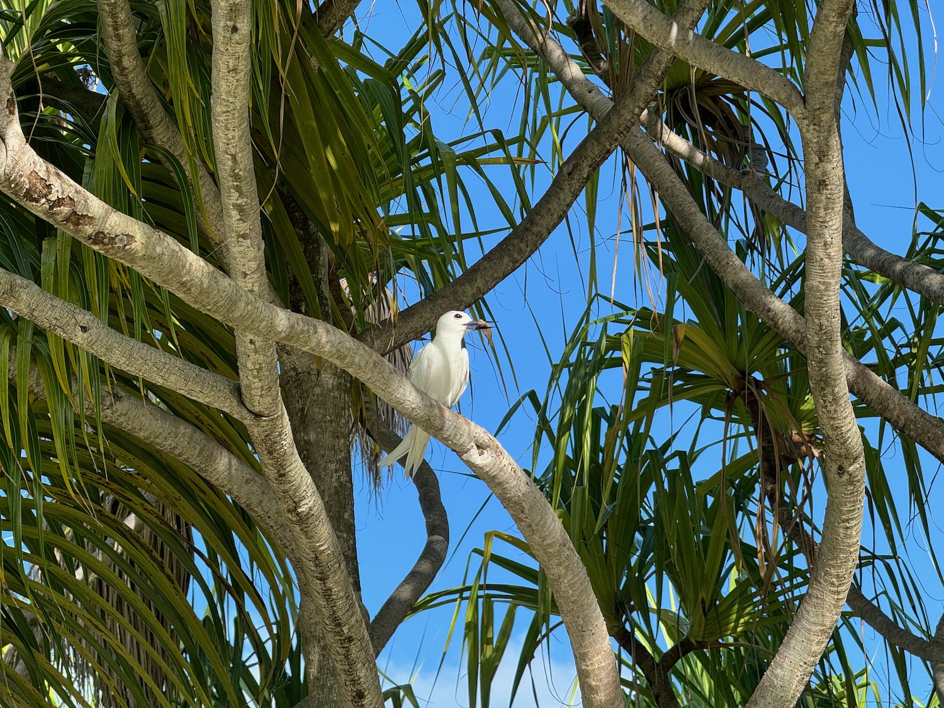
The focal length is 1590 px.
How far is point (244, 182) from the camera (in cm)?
196.4
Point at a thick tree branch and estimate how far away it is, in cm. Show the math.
Location: (182, 449)
Edges: (9, 358), (287, 525)
Span in the image = sqrt((287 - 9)^2 + (525 - 358)^2) = 324 px
Real span: about 46.0 cm
Depth = focal length * real span / span in the image = 1590 * 46.0 / 324 = 225.7 cm
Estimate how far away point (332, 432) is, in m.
2.514
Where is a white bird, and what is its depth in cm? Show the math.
Location: (437, 379)
Edges: (407, 474), (462, 311)
Span in the image = sqrt((462 - 407)^2 + (474 - 311)^2) = 172 px
Real span: about 31.7 cm
Depth = focal length * real span / span in the image = 1590 * 31.7 / 172 = 293.0 cm
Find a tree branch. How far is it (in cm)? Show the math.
Location: (426, 555)
Edges: (375, 410), (379, 653)
Span in the image = sqrt((379 - 375)^2 + (653 - 410)^2) = 243 px
Real span: about 42.9 cm
Depth = focal length * real span / span in the image = 1590 * 42.9 / 243 = 280.7 cm
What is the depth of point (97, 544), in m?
2.542
